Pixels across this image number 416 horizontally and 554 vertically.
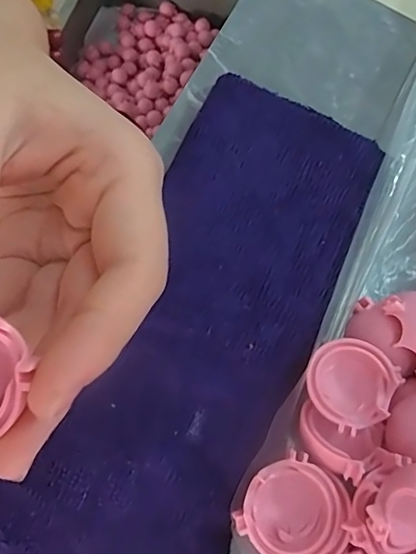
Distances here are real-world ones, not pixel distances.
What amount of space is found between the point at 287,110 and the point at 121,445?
0.453 ft

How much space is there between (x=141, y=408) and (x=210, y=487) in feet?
0.113

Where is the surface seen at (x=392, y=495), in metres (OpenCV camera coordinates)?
(0.050, 0.059, 0.135)

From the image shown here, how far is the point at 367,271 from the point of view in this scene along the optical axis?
0.190 metres

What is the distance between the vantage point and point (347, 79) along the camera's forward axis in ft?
0.678

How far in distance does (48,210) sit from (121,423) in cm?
7.4

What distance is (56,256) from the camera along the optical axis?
156 millimetres

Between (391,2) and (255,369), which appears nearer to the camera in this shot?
(255,369)

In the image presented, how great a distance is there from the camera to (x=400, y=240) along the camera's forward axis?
0.194 meters

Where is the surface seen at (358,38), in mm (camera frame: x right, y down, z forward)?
(64, -101, 211)

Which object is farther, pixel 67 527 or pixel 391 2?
pixel 391 2

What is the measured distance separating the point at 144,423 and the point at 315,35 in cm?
17.0

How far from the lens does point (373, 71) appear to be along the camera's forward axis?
8.16 inches

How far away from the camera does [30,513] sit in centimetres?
16.3

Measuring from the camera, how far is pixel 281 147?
0.192 m

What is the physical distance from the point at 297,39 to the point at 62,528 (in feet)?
0.671

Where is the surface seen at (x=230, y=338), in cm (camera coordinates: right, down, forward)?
(0.8, 2.2, 17.7)

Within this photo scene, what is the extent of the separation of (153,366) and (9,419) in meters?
0.070

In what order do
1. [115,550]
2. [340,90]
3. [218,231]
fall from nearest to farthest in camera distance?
[115,550] < [218,231] < [340,90]

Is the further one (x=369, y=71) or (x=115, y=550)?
(x=369, y=71)

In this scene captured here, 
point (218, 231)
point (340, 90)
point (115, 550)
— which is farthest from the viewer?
point (340, 90)

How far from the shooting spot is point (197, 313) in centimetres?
17.9

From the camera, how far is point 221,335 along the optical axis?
0.582 feet
